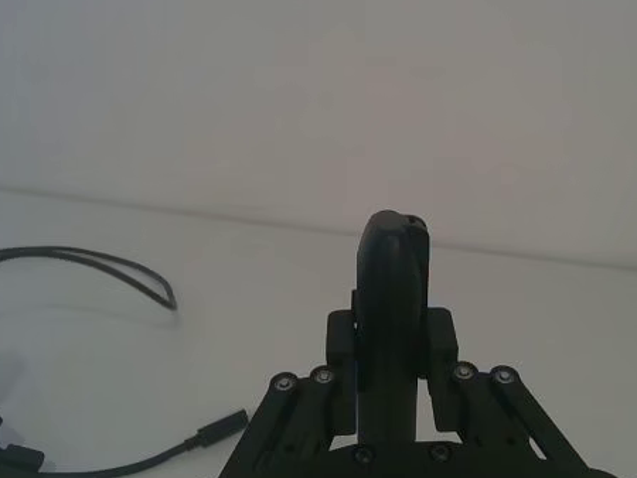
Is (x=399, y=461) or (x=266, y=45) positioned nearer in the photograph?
(x=399, y=461)

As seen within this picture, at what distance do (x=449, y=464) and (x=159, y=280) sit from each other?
0.413 meters

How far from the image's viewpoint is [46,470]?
0.326 metres

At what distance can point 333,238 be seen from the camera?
1.814ft

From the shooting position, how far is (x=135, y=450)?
33.2 cm

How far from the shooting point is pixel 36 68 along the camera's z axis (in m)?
0.611

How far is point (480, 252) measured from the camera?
1.747 feet

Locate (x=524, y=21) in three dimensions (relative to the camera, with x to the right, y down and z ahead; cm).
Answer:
(17.0, -18.0, 44.1)

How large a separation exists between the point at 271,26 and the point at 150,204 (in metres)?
0.256

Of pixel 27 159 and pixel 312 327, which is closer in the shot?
pixel 312 327

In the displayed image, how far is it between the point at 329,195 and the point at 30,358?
11.82 inches

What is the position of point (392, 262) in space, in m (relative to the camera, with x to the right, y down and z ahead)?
(0.021, 0.006, 0.155)

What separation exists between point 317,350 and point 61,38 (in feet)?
1.400

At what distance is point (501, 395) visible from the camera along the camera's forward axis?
0.141m

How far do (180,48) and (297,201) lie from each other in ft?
0.620

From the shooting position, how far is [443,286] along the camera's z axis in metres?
0.474

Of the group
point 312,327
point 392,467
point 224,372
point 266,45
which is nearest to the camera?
point 392,467

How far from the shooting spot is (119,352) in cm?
40.7

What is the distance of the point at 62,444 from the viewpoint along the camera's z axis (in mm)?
339

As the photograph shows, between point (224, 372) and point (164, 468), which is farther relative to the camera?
point (224, 372)

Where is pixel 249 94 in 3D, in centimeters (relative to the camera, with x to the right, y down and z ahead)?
(-6.7, -14.2, 54.9)

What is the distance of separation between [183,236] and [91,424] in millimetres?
242

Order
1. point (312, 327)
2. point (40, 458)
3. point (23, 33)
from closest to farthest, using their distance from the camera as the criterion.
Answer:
point (40, 458), point (312, 327), point (23, 33)
